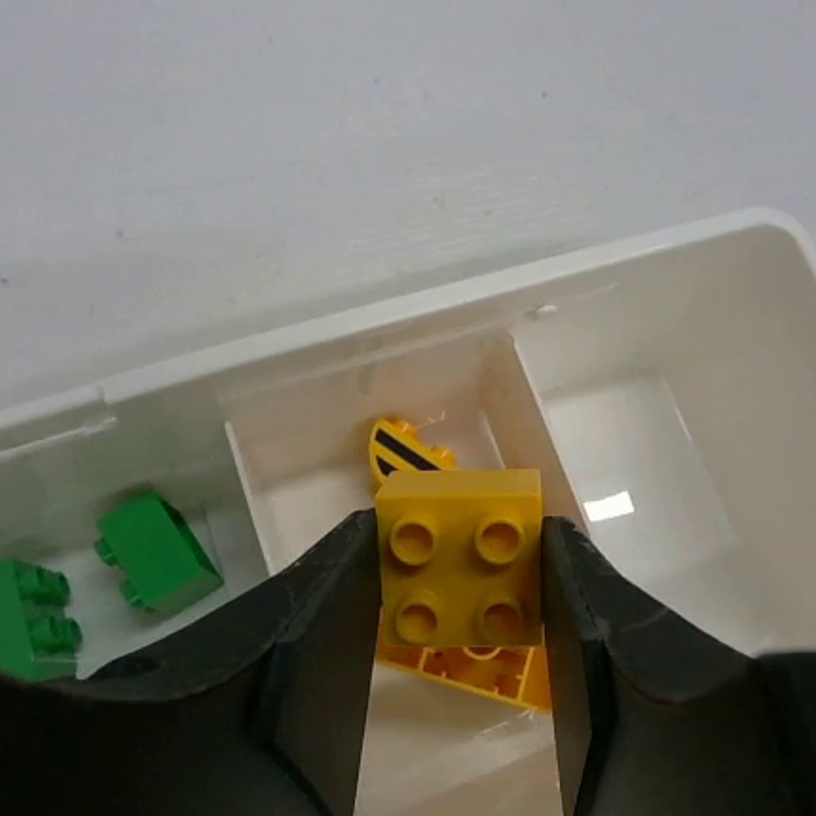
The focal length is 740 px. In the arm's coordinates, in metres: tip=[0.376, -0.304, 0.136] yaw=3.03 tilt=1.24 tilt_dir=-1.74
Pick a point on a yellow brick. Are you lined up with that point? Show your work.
Yellow brick: pixel (458, 530)
Spot straight below the gripper: (474, 531)
Error right in the image ≈ -0.004 m
Error up in the image ≈ -0.002 m
Image right, in the arm's axes = (cos(yaw), sin(yaw)) = (cos(3.03), sin(3.03)) = (-0.994, 0.111)
Image up, in the arm's axes = (-sin(yaw), cos(yaw)) = (-0.111, -0.994)
Move = error right × image right + error up × image up = -0.004 × (-0.994, 0.111) + (-0.002) × (-0.111, -0.994) = (0.004, 0.002) m
Goal = tip + move = (0.376, -0.304) + (0.004, 0.002) = (0.380, -0.302) m
Distance to move = √(0.004² + 0.002²) = 0.004 m
Lined up (within 0.02 m)? 0.004 < 0.02, so yes
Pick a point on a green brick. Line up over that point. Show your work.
Green brick: pixel (147, 539)
Spot straight below the gripper: (474, 531)
Error right in the image ≈ -0.089 m
Error up in the image ≈ 0.016 m
Image right, in the arm's axes = (cos(yaw), sin(yaw)) = (cos(3.03), sin(3.03)) = (-0.994, 0.111)
Image up, in the arm's axes = (-sin(yaw), cos(yaw)) = (-0.111, -0.994)
Move = error right × image right + error up × image up = -0.089 × (-0.994, 0.111) + 0.016 × (-0.111, -0.994) = (0.087, -0.026) m
Goal = tip + move = (0.376, -0.304) + (0.087, -0.026) = (0.463, -0.330) m
Distance to move = √(0.087² + (-0.026)²) = 0.091 m
Lined up already (within 0.02 m)? 0.091 ≥ 0.02, so no
